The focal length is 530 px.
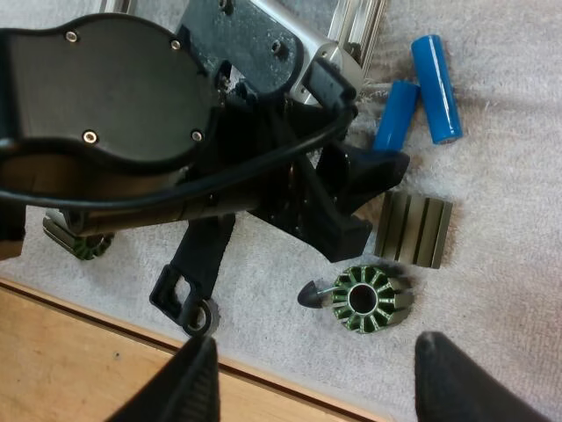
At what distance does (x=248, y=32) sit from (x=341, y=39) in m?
0.154

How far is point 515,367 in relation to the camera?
12.15 inches

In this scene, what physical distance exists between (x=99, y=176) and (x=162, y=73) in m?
0.043

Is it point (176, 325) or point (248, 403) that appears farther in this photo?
point (176, 325)

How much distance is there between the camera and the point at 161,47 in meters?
0.193

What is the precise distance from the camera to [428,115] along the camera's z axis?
330 millimetres

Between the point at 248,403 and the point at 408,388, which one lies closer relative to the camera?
the point at 408,388

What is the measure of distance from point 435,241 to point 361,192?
60 millimetres

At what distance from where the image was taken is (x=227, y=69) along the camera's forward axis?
0.226 meters

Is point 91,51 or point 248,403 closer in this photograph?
point 91,51

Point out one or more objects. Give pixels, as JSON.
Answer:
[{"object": "green toothed ring", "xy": [367, 298]}]

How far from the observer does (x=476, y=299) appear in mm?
320

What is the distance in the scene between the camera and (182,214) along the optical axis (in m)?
0.232

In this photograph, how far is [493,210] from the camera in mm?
320

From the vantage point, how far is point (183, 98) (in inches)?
7.61

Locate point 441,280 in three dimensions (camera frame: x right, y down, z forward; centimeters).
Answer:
(9.5, 3.8, 33.0)

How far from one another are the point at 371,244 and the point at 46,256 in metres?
0.305

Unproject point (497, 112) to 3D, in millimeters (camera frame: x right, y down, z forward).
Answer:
(126, -64, 323)
